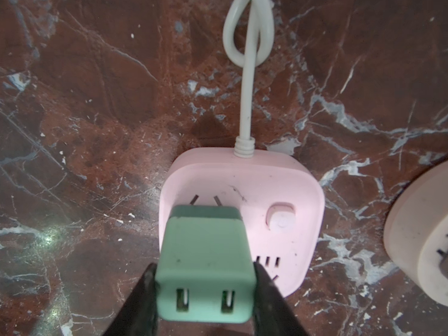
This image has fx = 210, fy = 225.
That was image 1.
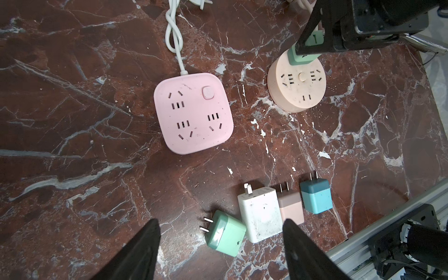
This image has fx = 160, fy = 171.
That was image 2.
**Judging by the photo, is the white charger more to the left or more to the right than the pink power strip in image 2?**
right

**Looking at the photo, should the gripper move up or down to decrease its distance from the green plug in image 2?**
down

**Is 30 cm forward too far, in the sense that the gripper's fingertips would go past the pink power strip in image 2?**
yes

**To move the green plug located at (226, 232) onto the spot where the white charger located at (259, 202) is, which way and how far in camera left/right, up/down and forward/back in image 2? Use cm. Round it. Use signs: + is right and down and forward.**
+5, -3, +1

